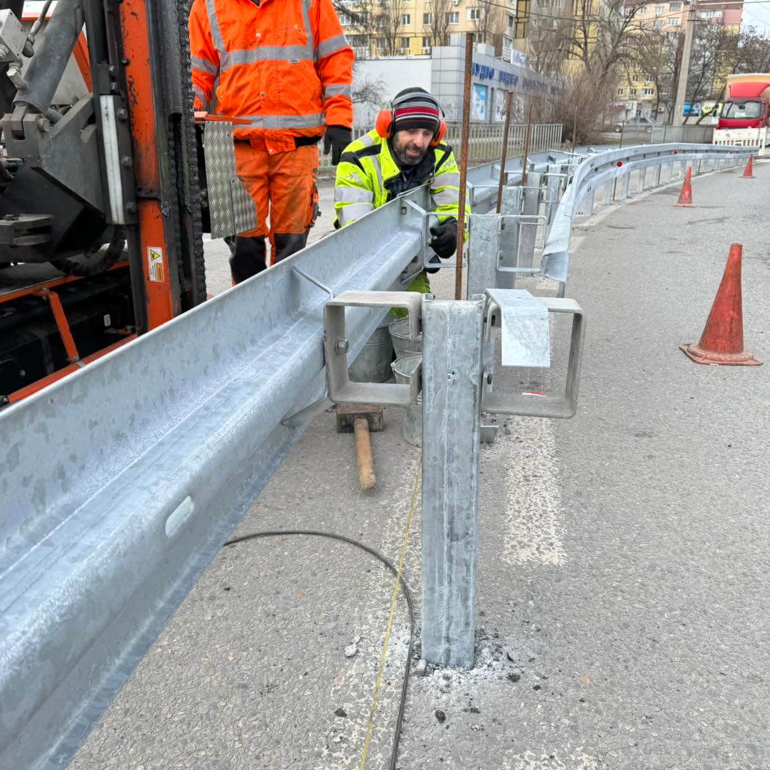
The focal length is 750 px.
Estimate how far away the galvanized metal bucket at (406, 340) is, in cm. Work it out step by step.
Opposite edges: (401, 318), (409, 355)
Actual size: about 20.0 cm
Size in pixels = sqrt((409 - 401)^2 + (355 - 318)^2) = 38 px
Depth = focal length * actual size / size in pixels = 750 * 20.0 / 38 = 394.7 cm
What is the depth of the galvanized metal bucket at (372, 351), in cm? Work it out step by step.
Opposite edges: (386, 315), (380, 382)
Actual size: about 39.4 cm
Size in pixels = sqrt((386 - 380)^2 + (382 - 315)^2) = 67 px
Depth = focal length * actual size / size in pixels = 750 * 39.4 / 67 = 441.0 cm
